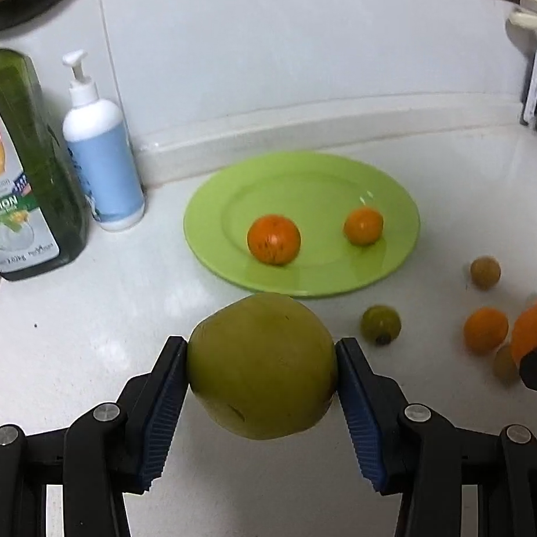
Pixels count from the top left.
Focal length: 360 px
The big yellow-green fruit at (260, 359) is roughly 45 millimeters across.
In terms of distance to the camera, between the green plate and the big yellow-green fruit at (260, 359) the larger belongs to the green plate.
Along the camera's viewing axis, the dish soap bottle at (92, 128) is 278 millimeters out.
